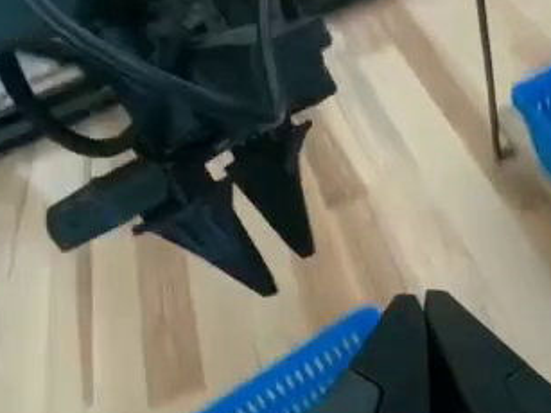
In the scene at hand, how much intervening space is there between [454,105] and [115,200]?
377 mm

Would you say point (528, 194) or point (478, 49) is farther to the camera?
point (478, 49)

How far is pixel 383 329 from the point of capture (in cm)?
8.6

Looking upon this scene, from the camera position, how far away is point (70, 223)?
264 mm

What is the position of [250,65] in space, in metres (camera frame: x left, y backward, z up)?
(0.010, -0.268, 0.064)

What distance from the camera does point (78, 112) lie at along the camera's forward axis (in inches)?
29.26

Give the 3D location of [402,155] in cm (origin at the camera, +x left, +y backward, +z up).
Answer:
(-11.6, -51.6, 4.6)

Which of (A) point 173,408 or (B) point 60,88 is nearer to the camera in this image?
(A) point 173,408

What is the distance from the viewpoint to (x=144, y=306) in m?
0.514

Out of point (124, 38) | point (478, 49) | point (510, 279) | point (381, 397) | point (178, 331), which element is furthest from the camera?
point (478, 49)

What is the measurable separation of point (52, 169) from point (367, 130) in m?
0.372

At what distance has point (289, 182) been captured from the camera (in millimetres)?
341

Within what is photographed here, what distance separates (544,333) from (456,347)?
332mm

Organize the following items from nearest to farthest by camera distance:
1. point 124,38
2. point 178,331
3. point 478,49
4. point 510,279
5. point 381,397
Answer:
point 381,397 < point 124,38 < point 510,279 < point 178,331 < point 478,49

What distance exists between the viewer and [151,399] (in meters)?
0.449

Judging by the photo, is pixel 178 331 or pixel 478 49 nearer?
pixel 178 331

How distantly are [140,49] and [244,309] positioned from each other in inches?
9.76

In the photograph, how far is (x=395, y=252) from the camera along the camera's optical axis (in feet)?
1.482

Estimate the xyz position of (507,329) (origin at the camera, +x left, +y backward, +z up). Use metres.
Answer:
(-0.157, -0.376, -0.084)

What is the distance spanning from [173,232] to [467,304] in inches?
8.52

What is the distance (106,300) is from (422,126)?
12.76 inches

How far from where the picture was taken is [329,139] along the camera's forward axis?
56.4cm

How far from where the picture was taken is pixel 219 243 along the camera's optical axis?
30.7 cm
